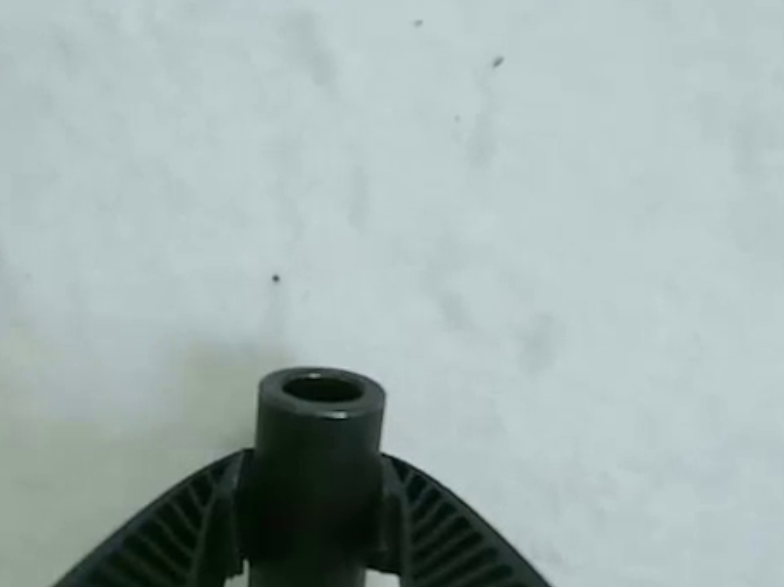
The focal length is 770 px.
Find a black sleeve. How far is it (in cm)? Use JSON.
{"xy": [316, 496], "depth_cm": 11.3}
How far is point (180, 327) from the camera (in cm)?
13.3
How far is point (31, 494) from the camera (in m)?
0.136
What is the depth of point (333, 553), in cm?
11.7
